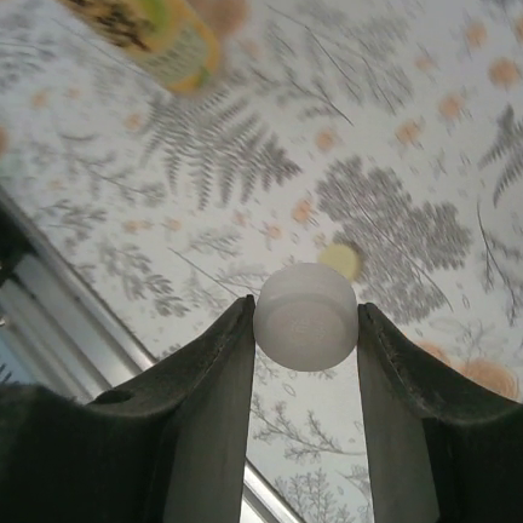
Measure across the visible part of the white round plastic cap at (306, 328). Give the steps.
Actual size ≈ 3.2 cm
Endpoints: (306, 264), (306, 371)
Size in the image = 371 - 264 = 107 px
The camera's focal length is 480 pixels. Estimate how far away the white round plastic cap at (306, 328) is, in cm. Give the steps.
Distance = focal length · actual size / size in the image = 480 · 3.2 / 107 = 14.4 cm
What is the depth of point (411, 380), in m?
0.083
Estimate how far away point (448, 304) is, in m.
0.322
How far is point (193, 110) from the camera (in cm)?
40.6
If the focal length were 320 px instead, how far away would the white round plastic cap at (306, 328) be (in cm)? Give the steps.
Distance = focal length · actual size / size in the image = 320 · 3.2 / 107 = 9.6 cm
